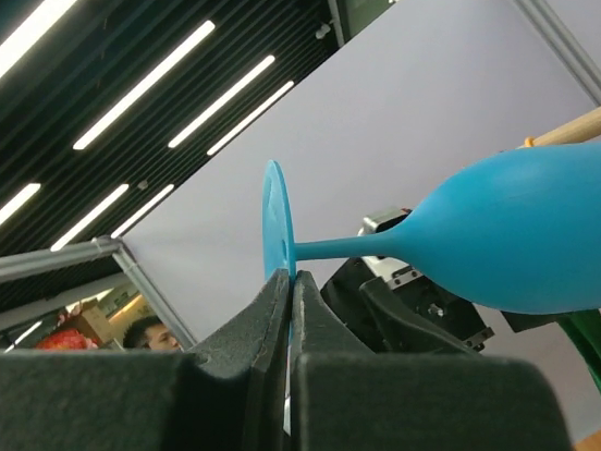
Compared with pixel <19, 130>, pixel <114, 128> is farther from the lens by 0.57 m.
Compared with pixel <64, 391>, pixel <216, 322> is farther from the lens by 0.96 m.
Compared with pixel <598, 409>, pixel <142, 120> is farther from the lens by 2.00 m.
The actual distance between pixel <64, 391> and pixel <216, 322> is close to 1.00 m.
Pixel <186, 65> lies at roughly 2.70 m from the camera.
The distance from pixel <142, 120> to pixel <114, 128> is 0.20 m.
